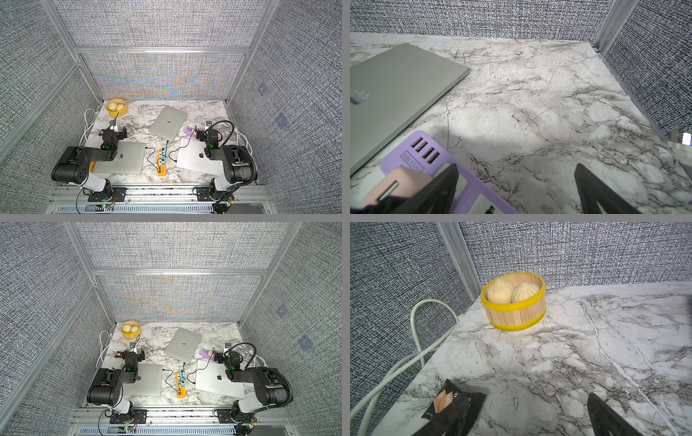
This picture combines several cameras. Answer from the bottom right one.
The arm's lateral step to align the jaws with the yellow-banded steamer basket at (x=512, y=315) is 2.5cm to the left.
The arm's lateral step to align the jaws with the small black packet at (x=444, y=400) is 11.4cm to the left.
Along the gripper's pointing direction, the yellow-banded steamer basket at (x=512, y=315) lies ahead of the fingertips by 17.4cm.
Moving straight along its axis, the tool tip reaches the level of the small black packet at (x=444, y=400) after 4.8cm.
